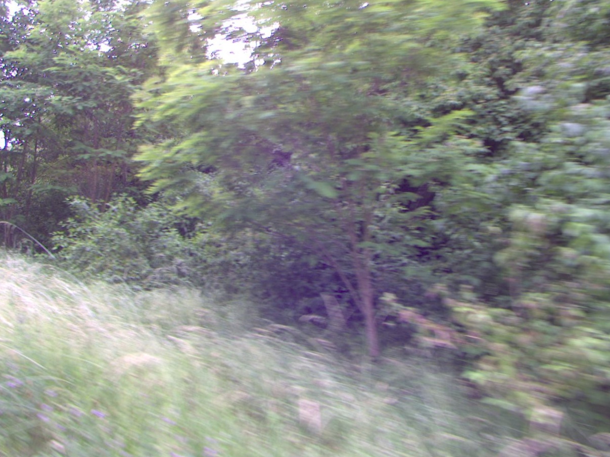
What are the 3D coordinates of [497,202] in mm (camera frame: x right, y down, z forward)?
(1753, -230, 4655)

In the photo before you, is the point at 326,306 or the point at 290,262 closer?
the point at 326,306

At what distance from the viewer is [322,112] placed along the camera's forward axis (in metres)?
4.29

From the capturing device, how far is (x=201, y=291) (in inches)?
271

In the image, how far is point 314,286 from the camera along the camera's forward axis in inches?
258

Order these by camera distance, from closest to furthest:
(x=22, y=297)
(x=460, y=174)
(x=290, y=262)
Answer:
(x=460, y=174)
(x=22, y=297)
(x=290, y=262)

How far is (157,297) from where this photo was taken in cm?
564

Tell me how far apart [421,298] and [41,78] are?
7.27 m

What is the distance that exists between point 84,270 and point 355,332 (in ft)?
13.6

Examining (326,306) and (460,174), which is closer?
(460,174)

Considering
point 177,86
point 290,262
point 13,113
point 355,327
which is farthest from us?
point 13,113

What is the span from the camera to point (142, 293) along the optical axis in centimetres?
595

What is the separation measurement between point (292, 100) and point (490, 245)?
3.30 metres

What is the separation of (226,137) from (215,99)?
0.94 metres

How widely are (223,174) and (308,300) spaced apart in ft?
5.93

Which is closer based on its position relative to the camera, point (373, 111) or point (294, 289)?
point (373, 111)

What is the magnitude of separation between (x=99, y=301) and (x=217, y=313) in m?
1.35

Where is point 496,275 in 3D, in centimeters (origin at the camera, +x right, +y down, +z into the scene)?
(209, 50, 554)

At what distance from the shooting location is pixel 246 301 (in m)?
6.01

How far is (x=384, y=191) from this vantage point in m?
4.18

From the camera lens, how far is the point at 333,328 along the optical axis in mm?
5727

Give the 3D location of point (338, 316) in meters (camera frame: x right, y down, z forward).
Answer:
(0.43, 1.12, 6.56)

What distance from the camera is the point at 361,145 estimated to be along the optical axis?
3934 millimetres
